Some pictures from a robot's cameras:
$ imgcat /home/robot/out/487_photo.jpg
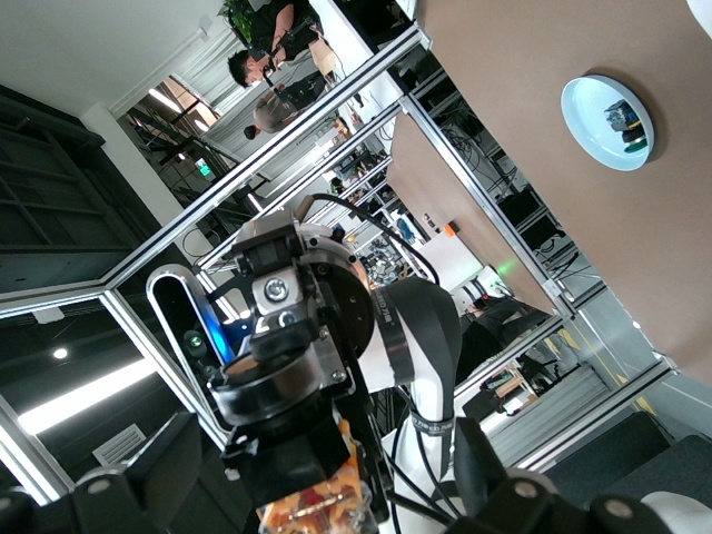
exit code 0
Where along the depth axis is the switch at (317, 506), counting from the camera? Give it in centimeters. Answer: Around 13.8 cm
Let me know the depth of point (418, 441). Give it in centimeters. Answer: Around 47.8 cm
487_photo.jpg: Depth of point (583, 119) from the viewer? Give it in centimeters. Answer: Around 77.0 cm
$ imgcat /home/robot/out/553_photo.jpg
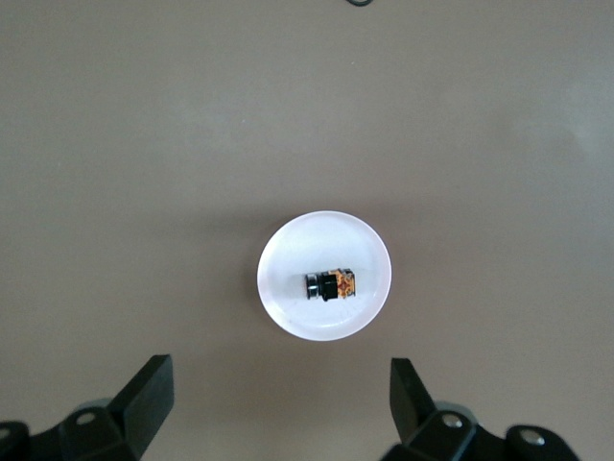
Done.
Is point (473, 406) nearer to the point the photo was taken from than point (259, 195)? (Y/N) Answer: N
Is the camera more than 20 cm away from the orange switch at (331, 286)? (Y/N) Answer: Y
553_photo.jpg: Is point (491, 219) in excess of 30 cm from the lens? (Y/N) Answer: Y
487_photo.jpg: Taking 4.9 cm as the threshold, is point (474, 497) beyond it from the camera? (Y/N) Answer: Y
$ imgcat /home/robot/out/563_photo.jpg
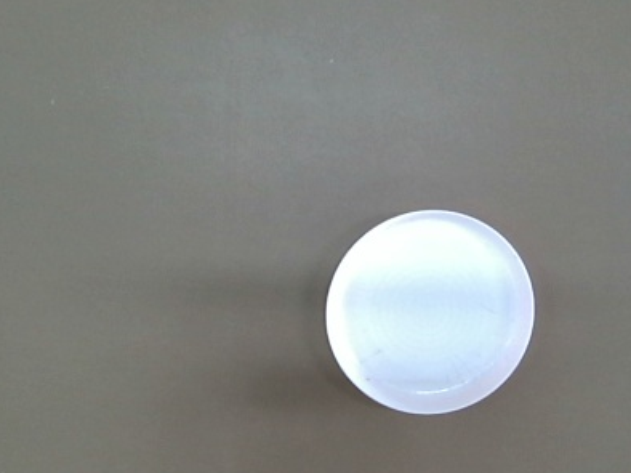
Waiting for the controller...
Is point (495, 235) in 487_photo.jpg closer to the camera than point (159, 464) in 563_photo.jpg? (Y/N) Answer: N
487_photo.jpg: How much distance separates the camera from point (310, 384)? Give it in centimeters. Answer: Around 13.8 cm
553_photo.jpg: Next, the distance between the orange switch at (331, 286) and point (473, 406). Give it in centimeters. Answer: Around 31.9 cm
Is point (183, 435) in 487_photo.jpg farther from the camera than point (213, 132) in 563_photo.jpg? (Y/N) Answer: N
